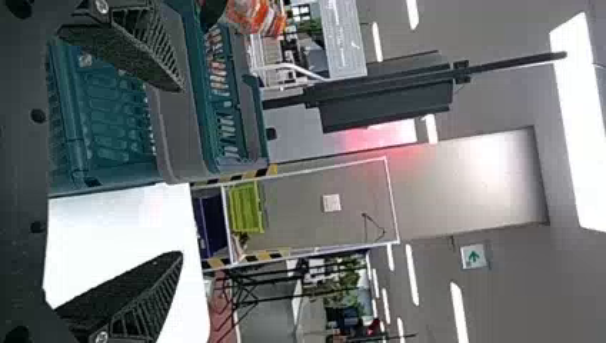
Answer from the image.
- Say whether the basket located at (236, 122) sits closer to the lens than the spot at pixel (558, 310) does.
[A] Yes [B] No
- [A] Yes
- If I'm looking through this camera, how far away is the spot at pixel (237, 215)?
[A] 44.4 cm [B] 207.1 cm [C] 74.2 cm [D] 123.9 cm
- [B] 207.1 cm
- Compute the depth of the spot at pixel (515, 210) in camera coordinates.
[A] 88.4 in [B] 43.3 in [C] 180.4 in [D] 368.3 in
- [A] 88.4 in
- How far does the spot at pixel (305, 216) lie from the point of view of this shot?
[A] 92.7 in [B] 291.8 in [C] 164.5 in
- [A] 92.7 in
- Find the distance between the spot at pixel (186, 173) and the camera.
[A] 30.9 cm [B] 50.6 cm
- [A] 30.9 cm
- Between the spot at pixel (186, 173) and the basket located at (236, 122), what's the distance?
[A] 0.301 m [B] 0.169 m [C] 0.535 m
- [A] 0.301 m
